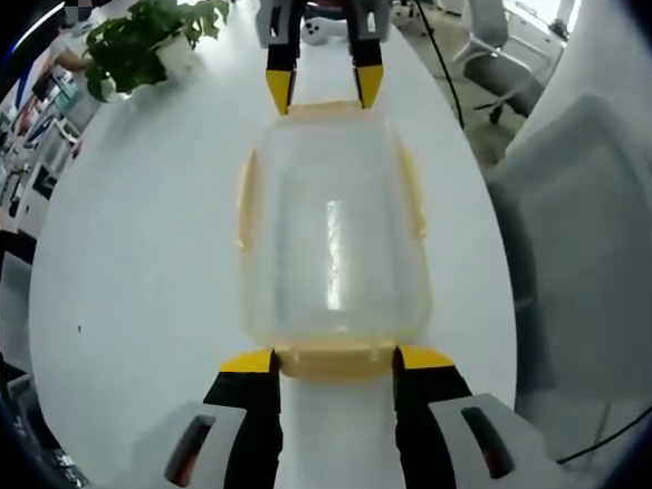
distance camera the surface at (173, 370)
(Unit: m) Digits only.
0.180
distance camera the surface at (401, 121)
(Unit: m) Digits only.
0.251
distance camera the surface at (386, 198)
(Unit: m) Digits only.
0.209
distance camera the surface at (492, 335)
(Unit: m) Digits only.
0.163
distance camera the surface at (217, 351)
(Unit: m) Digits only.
0.185
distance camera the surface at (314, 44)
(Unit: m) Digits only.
0.349
